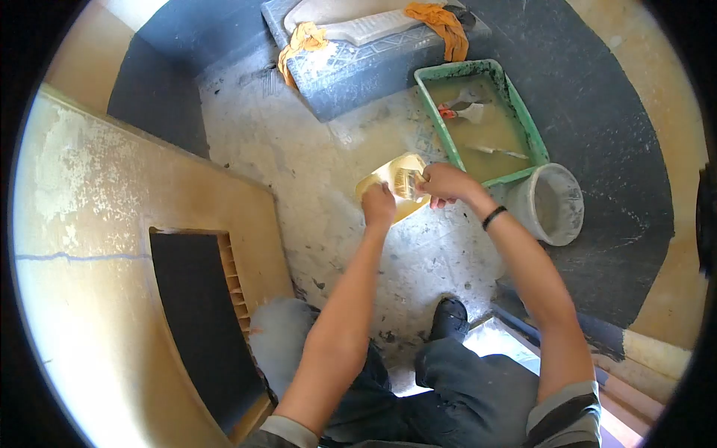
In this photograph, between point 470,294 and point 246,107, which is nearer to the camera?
point 470,294

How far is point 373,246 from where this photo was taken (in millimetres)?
399

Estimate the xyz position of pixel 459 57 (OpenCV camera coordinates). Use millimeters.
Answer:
(289, -499, 527)

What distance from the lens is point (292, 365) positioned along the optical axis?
269 millimetres

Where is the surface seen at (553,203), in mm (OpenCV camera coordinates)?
(576, -53, 527)

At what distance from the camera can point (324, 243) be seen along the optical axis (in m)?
0.658

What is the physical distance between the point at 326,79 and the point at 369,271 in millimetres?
465

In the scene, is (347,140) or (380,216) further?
(347,140)

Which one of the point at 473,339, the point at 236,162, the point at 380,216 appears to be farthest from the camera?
the point at 236,162

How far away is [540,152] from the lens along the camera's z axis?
1.658ft

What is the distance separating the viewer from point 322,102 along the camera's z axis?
0.566 m

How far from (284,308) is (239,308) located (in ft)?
0.554

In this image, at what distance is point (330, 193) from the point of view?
0.665 m

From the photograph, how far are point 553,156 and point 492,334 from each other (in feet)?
1.862

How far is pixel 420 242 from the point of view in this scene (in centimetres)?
63.7

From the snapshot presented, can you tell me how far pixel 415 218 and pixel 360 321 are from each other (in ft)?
1.335

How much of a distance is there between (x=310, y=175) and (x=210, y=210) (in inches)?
14.67

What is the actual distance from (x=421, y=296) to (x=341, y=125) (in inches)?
22.47

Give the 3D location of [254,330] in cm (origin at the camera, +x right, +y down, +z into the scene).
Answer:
(-15.9, 15.6, 27.1)

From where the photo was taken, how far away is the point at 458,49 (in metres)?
0.499

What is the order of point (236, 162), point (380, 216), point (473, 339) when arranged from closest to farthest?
1. point (380, 216)
2. point (473, 339)
3. point (236, 162)

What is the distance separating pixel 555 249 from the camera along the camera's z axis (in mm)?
424
